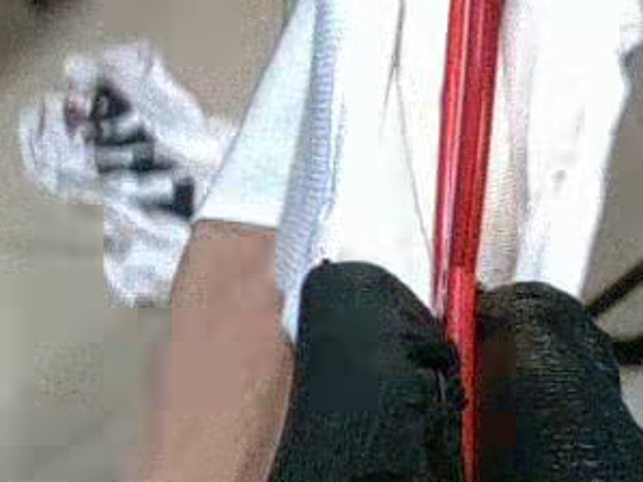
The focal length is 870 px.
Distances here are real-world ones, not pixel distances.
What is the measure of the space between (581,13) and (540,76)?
0.013 metres

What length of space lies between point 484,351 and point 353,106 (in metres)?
0.045

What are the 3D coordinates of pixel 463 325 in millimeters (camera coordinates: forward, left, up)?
(90, -15, -9)

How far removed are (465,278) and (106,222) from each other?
0.891 m

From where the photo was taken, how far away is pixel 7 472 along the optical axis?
0.830 m

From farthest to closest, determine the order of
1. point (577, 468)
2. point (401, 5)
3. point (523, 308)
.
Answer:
point (401, 5) → point (523, 308) → point (577, 468)

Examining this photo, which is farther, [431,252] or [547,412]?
[431,252]

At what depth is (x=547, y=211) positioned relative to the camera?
0.119 metres

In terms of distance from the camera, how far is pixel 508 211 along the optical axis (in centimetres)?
11.8

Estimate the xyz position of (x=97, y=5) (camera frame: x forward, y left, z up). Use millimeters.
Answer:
(1098, 278, 294)

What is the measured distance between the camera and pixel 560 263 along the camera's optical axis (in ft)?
0.389

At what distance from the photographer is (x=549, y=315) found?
0.086m

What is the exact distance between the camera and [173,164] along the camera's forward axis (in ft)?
3.193

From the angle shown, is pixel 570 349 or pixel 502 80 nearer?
pixel 570 349

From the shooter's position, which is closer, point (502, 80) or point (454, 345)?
point (454, 345)

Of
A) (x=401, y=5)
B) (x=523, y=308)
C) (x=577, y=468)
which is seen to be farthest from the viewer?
(x=401, y=5)

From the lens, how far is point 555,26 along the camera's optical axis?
0.124 metres

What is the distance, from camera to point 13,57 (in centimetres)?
103.6

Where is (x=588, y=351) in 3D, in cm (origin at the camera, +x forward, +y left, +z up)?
(7.9, -2.5, -1.0)

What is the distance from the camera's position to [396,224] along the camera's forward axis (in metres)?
0.109

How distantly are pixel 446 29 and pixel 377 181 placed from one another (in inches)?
0.94

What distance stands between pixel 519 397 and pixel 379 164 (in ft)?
0.156
